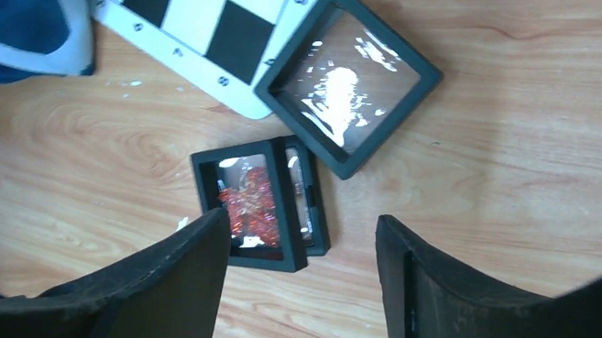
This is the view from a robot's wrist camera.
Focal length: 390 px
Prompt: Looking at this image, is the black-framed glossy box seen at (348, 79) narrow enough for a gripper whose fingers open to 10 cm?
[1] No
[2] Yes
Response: 2

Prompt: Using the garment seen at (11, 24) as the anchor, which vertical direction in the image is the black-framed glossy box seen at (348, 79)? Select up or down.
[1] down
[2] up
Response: 1

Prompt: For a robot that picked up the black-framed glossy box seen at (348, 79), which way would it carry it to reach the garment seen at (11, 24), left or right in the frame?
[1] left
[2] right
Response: 1

